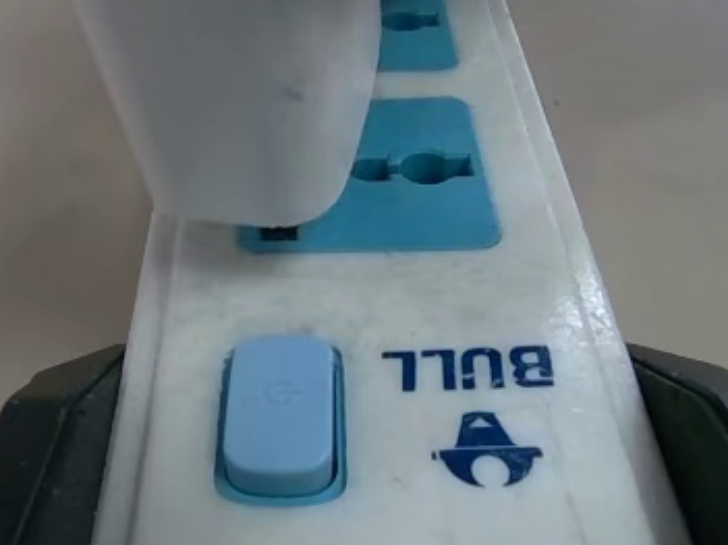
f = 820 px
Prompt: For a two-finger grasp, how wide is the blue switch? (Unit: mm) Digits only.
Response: 13

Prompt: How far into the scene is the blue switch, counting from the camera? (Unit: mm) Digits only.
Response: 82

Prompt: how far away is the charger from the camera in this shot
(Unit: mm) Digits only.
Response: 69

